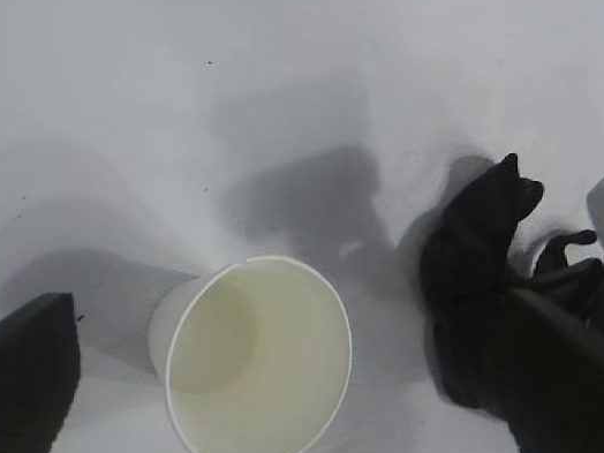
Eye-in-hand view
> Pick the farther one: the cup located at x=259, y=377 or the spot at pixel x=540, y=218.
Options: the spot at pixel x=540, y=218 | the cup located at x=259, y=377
the spot at pixel x=540, y=218
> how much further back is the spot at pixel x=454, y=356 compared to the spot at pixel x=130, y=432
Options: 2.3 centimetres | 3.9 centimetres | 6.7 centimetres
6.7 centimetres
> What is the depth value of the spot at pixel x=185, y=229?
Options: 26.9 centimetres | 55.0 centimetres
26.9 centimetres
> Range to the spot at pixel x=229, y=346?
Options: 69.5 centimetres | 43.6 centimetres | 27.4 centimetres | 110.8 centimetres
27.4 centimetres
